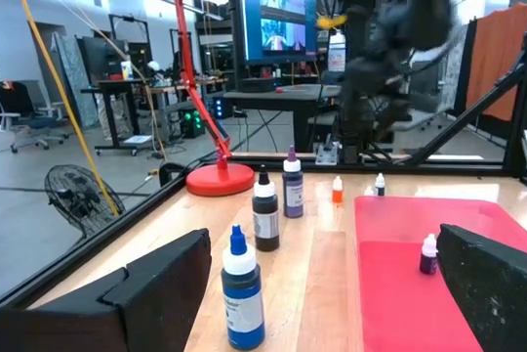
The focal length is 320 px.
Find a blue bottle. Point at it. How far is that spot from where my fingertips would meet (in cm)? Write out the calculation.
Where the fingertips would meet: at (321, 234), depth ≈ 11.0 cm
Blue bottle: at (241, 279), depth ≈ 26.6 cm
Ahead = object depth - fingertip depth = 26.6 - 11.0 = 15.6 cm
Right of the fingertips ≈ -5.3 cm
Down from the fingertips ≈ 6.5 cm
Straight-line distance = sqrt(ahead^2 + right^2 + down^2) = sqrt(15.6^2 + (-5.3)^2 + 6.5^2) = 17.7 cm
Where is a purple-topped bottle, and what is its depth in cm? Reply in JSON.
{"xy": [293, 175], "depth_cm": 51.5}
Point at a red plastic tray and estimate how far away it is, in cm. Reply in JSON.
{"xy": [414, 322], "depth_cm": 32.1}
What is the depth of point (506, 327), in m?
0.075
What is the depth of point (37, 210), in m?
2.411
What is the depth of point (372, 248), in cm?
44.8
